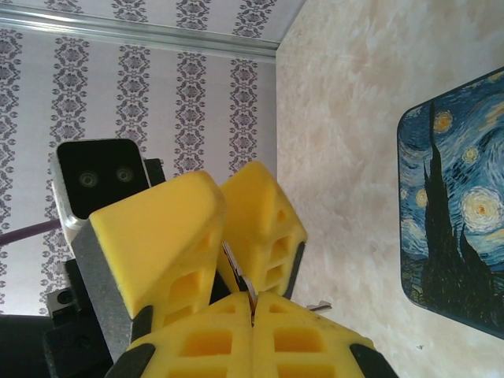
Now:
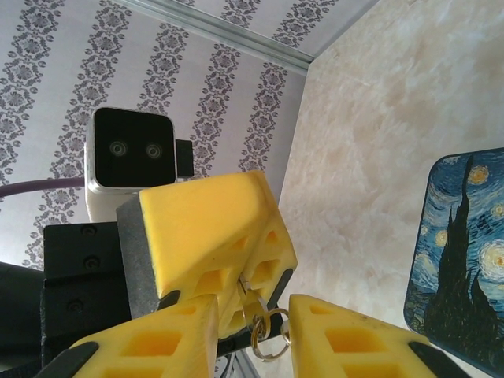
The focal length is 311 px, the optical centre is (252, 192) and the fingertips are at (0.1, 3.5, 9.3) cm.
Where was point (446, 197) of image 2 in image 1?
[418, 153]
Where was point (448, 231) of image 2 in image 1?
[426, 189]
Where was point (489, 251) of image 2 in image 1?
[469, 201]
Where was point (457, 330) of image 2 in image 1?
[455, 294]
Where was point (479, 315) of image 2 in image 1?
[474, 273]
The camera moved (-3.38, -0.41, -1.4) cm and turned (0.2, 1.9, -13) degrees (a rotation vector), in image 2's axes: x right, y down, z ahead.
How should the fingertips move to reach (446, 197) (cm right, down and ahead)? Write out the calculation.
In image 1: (418, 153)
Lens distortion: small
With the camera's turn undone = (418, 153) rotated by (-0.2, -1.9, 13) degrees = (409, 191)
Disparity in x = 409 - 446 = -37 px
Pixels from centre = 409 - 252 = 157 px
Depth = (focal length * move right - pixels from centre * move ahead) / disparity = (311 * (-3.38) - 157 * (-1.4)) / (-37) = (-1051.18 - (-219.8)) / (-37) = -831.38 / (-37) = 22.5 cm
Right of the camera ~ 14.3 cm
Down from the camera ~ 0.4 cm
Offset = (right, down, depth) - fingertips = (14.3, 0.4, 22.5) - (0.1, 3.5, 9.3) = (14.2, -3.1, 13.2) cm
Between the fingers? no
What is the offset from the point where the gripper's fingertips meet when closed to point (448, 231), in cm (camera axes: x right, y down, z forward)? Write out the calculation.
In image 1: (426, 189)
Lens distortion: small
With the camera's turn undone = (426, 189) rotated by (-0.2, -1.9, 13) degrees = (409, 228)
Disparity in x = 409 - 448 = -39 px
Pixels from centre = 409 - 252 = 157 px
Depth = (focal length * move right - pixels from centre * move ahead) / disparity = (311 * (-3.38) - 157 * (-1.4)) / (-39) = (-1051.18 - (-219.8)) / (-39) = -831.38 / (-39) = 21.3 cm
Right of the camera ~ 13.6 cm
Down from the camera ~ 2.7 cm
Offset = (right, down, depth) - fingertips = (13.6, 2.7, 21.3) - (0.1, 3.5, 9.3) = (13.5, -0.8, 12.0) cm
Between the fingers? no
